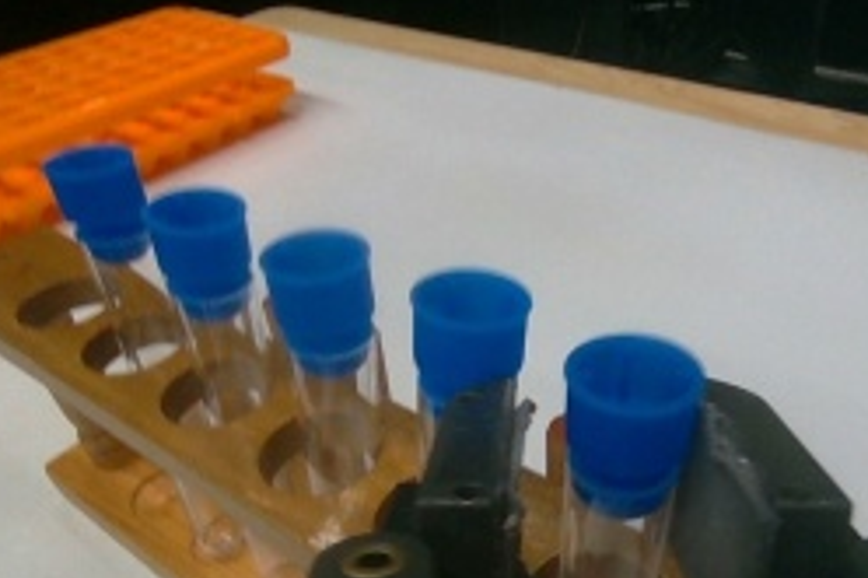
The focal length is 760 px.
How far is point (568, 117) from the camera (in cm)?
45.5
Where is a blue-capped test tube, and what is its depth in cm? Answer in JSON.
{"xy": [316, 260], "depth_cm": 11.6}
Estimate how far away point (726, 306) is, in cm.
30.8
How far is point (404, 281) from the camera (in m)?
0.334
